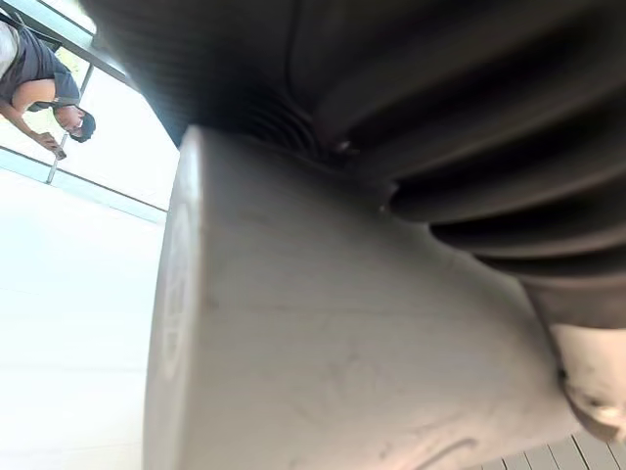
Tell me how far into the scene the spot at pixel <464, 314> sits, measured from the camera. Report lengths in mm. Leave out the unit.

78

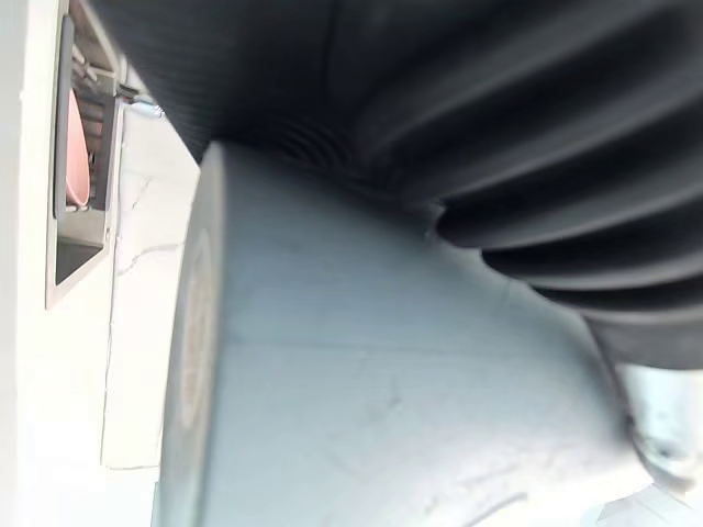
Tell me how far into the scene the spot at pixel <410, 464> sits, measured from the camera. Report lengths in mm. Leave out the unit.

66

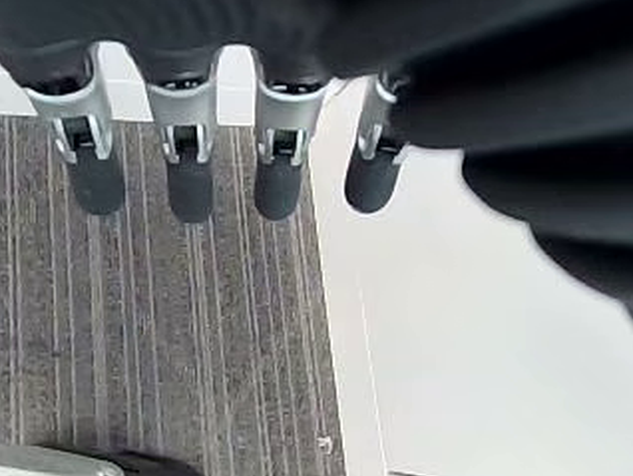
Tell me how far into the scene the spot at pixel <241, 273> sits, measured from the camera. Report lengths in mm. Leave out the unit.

690

